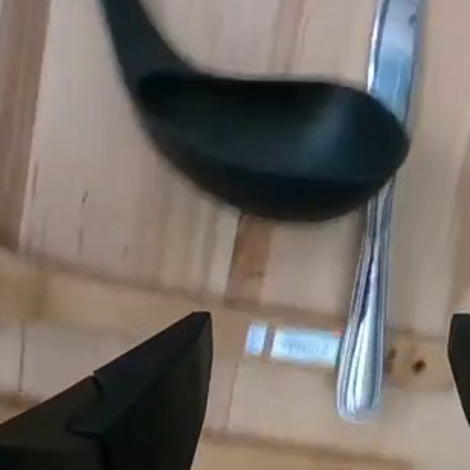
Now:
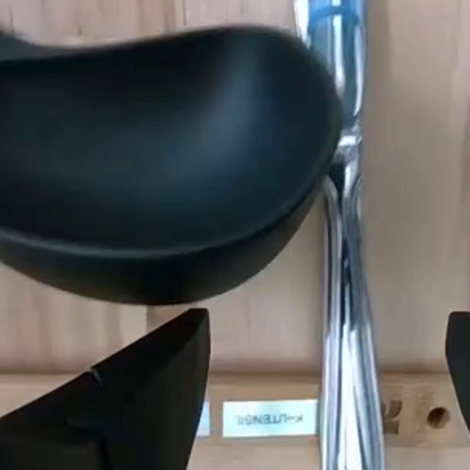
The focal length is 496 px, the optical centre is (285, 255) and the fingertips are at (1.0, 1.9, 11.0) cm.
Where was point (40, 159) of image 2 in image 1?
[197, 136]
